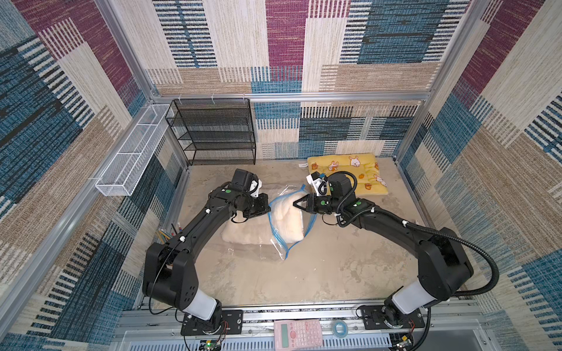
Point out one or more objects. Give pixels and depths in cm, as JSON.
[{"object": "black wire mesh shelf", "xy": [210, 132], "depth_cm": 110.8}, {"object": "white wire mesh basket", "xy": [123, 174], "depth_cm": 71.9}, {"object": "pink calculator", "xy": [288, 334], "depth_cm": 71.5}]
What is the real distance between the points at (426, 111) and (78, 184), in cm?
131.7
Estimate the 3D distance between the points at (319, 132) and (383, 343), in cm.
89.3
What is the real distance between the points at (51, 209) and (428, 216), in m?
1.333
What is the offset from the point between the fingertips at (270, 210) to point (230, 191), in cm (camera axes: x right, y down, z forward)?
-10.1, -8.1, -22.5
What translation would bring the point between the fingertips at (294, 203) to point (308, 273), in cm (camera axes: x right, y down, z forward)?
5.6, 27.1, 3.0
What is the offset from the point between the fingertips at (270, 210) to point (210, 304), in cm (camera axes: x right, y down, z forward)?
-15.7, 24.0, -22.1
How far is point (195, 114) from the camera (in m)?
1.035
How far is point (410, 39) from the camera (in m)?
0.803
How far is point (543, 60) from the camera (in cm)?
55.1
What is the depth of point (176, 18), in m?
0.738
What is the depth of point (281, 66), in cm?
86.6
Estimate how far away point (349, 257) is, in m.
0.888
